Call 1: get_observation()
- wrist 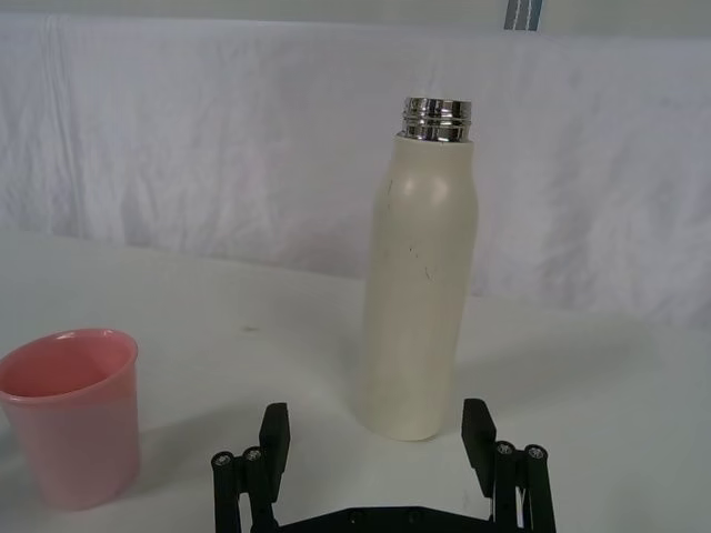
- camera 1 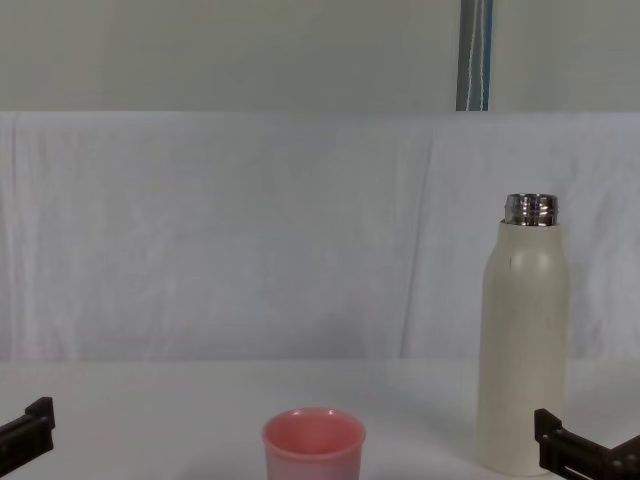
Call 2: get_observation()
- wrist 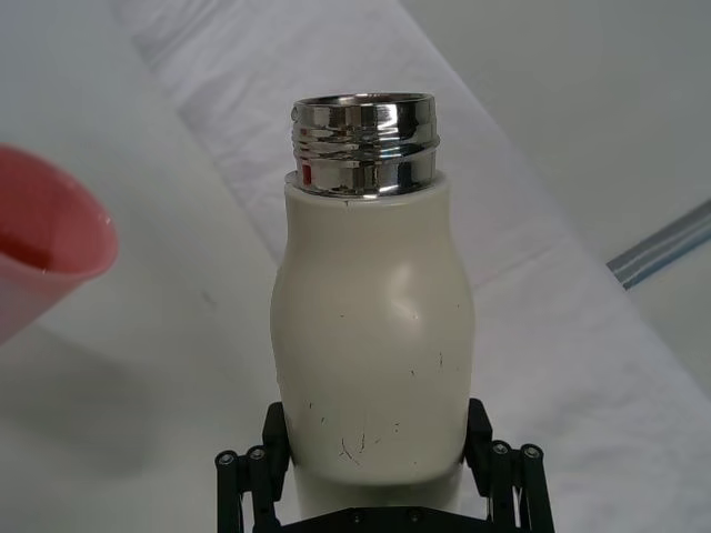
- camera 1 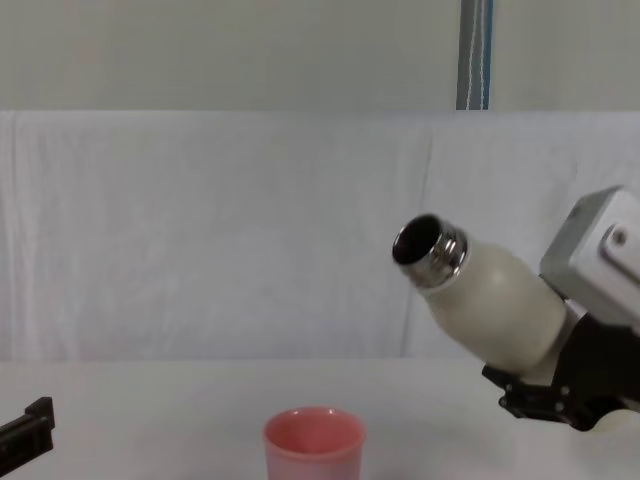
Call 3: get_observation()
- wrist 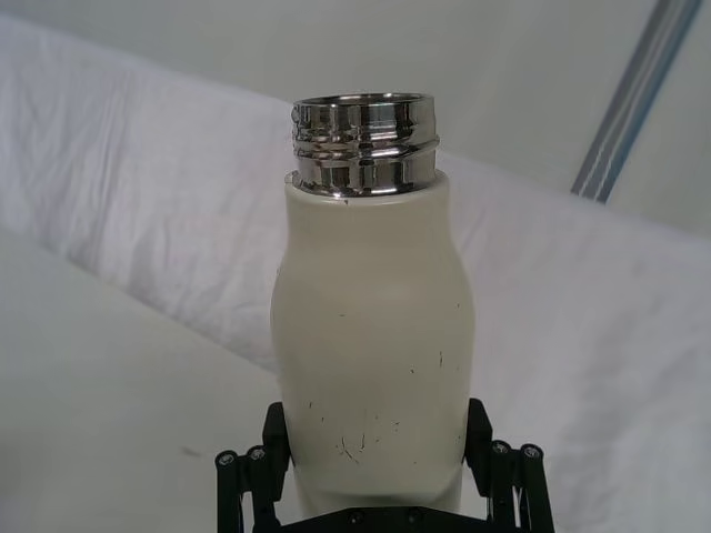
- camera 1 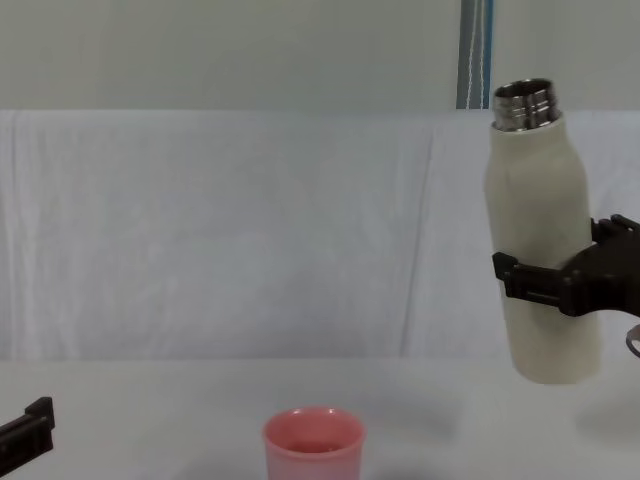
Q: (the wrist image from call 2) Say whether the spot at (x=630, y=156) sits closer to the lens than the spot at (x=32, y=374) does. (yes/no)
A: no
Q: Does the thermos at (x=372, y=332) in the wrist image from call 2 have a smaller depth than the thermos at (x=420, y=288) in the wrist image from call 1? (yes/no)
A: yes
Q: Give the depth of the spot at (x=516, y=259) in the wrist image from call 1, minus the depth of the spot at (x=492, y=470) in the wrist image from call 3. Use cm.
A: 44.3 cm
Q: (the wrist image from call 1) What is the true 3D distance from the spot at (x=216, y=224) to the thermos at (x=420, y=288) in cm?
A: 48.9 cm
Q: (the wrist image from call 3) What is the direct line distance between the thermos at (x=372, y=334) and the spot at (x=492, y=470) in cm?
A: 6.8 cm
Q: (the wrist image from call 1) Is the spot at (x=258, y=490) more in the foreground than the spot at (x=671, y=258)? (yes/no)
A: yes
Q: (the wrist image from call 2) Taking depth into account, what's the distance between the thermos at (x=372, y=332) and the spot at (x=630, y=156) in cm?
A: 72.0 cm
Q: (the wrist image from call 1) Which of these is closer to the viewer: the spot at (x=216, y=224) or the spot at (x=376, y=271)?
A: the spot at (x=376, y=271)
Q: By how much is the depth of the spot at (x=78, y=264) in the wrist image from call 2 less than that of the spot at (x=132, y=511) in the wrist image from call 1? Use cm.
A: 5.2 cm
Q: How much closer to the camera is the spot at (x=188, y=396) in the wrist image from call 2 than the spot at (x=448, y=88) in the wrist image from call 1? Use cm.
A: 23.5 cm
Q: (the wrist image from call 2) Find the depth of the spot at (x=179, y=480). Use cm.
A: 25.0 cm
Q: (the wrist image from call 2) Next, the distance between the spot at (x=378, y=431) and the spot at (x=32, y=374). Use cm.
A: 18.9 cm
